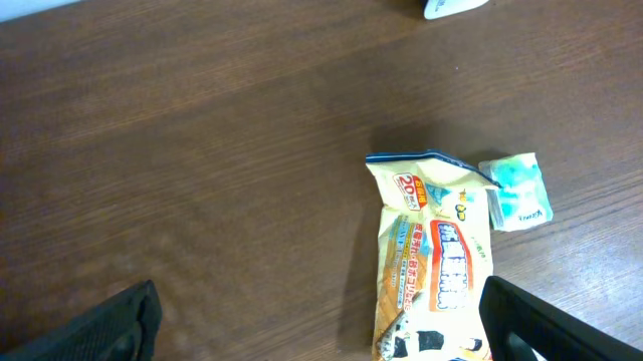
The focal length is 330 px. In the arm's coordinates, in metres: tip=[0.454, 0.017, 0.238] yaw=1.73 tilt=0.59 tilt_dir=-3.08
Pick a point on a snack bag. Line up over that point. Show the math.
Snack bag: at (436, 267)
Going straight down, the gripper lands at: (307, 244)
Gap right in the image ≈ 0.116 m
Gap up in the image ≈ -0.018 m
Image right, in the arm's axes = (cos(yaw), sin(yaw)) = (cos(1.73), sin(1.73)) = (-0.159, 0.987)
Image up, in the arm's axes = (-sin(yaw), cos(yaw)) = (-0.987, -0.159)
Move = gap right · image right + gap up · image up = 0.116 · (-0.159, 0.987) + (-0.018) · (-0.987, -0.159) = (-0.001, 0.117) m
Target = tip + move = (0.454, 0.017) + (-0.001, 0.117) = (0.453, 0.134) m
Distance to move = √((-0.001)² + 0.117²) = 0.117 m
Already lined up (within 0.02 m)? 0.117 ≥ 0.02, so no
